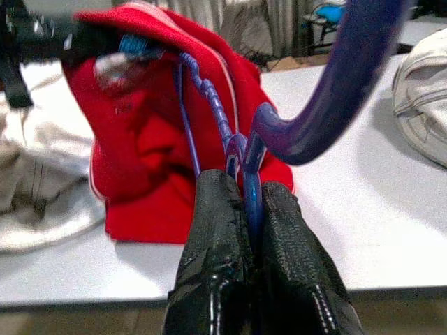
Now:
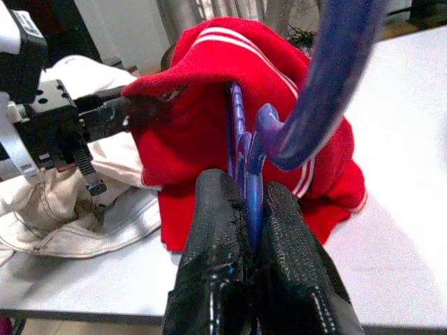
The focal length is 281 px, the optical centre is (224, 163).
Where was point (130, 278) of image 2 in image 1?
[71, 268]
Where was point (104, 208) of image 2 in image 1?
[46, 202]
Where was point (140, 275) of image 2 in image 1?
[83, 265]
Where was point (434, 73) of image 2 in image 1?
hidden
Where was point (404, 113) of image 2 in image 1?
hidden
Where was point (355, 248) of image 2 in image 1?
hidden
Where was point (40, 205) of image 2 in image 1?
out of view
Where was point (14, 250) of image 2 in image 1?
out of view
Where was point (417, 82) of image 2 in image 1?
hidden
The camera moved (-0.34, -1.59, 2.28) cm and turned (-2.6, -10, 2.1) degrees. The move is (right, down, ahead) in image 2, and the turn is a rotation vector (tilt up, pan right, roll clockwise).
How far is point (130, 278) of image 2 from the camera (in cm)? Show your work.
Same point in image 1: (71, 268)
Lens distortion: small
With the camera's turn undone = (71, 268) rotated by (2.6, 10, -2.1) degrees = (135, 251)
Disparity in y = 251 - 278 = -27 px
Pixels from centre = 251 - 163 = 88 px
Depth = (focal length * move down - pixels from centre * move ahead) / disparity = (281 * (-1.59) - 88 * 2.28) / (-27) = (-446.79 - 200.64) / (-27) = -647.43 / (-27) = 24.0 cm
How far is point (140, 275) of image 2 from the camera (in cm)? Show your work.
Same point in image 1: (83, 265)
Lens distortion: small
With the camera's turn undone = (83, 265) rotated by (2.6, 10, -2.1) degrees = (145, 248)
Disparity in y = 248 - 275 = -27 px
Pixels from centre = 248 - 163 = 85 px
Depth = (focal length * move down - pixels from centre * move ahead) / disparity = (281 * (-1.59) - 85 * 2.28) / (-27) = (-446.79 - 193.8) / (-27) = -640.59 / (-27) = 23.7 cm
